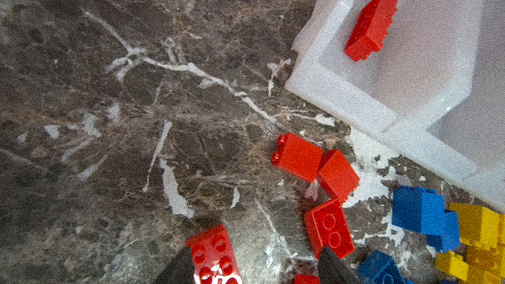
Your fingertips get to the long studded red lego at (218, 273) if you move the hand 2.6 cm to the left, 5.7 cm down and 2.9 cm forward.
